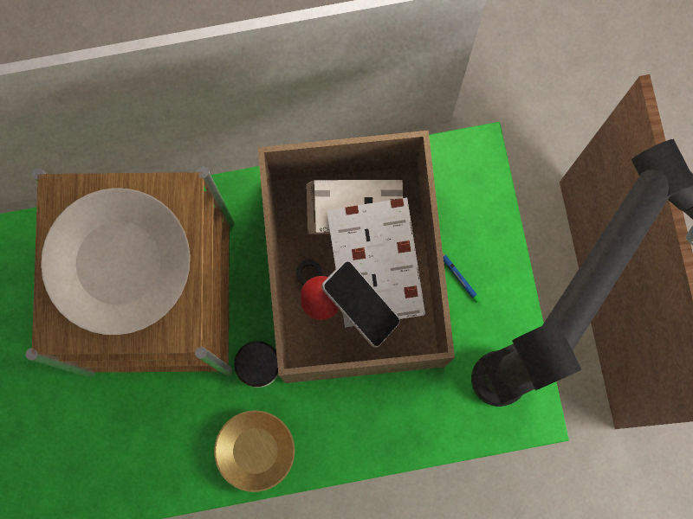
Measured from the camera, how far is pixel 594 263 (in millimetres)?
1883

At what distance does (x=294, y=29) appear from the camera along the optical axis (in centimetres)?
223.0

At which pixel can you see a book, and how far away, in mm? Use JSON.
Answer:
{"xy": [380, 252], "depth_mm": 2096}

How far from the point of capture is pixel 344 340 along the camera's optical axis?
2.239 m

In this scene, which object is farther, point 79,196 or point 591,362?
point 591,362

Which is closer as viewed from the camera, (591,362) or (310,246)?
(310,246)

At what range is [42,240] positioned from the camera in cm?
185.5

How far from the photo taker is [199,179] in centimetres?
186.9

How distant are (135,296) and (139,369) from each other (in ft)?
1.373

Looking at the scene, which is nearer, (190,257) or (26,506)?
(190,257)

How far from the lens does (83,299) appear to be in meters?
1.831

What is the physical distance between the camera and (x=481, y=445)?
7.246 feet

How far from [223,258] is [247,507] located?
922mm

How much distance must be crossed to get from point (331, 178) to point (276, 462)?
1.799ft

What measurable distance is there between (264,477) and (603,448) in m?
1.105

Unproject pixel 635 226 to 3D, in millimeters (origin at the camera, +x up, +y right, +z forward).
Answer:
(54, 466, 1920)

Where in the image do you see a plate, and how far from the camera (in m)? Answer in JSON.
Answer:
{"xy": [254, 451], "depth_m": 2.205}

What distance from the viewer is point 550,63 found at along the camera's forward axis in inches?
122.98

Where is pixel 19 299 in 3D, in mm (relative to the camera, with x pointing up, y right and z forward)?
(-76, -620, 2257)
